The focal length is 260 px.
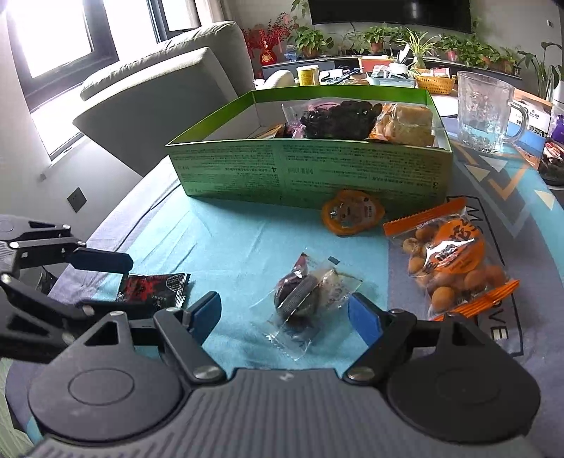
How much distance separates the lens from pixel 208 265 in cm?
20.8

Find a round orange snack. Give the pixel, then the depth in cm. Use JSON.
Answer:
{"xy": [352, 211], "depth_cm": 20.2}

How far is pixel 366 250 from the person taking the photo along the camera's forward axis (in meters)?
0.191

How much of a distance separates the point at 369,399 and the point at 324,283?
0.117 m

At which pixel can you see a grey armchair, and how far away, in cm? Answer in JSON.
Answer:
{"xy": [158, 94], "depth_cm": 54.5}

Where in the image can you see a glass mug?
(486,109)

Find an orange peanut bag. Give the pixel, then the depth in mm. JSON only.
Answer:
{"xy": [451, 260], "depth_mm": 135}

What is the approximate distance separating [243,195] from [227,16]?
97.45 inches

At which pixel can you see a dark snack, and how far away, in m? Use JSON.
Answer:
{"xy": [302, 299], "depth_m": 0.152}

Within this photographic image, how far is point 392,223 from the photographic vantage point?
17.3 centimetres

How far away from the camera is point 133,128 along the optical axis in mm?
669

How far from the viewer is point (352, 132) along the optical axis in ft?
0.648

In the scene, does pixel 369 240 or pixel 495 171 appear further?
pixel 495 171

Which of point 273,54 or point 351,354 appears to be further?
point 273,54

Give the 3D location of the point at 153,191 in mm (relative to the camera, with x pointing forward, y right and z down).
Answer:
(328, -183, -60)

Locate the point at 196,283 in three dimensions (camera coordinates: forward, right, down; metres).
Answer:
(0.195, -0.069, 0.039)

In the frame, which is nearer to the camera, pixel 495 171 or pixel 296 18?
pixel 495 171

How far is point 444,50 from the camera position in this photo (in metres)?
1.663

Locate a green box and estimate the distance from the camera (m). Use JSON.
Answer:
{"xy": [317, 173], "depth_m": 0.208}

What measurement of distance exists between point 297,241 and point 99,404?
0.602 ft

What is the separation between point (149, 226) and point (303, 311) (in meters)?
0.210

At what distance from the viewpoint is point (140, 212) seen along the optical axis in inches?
11.62

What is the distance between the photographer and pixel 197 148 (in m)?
0.238
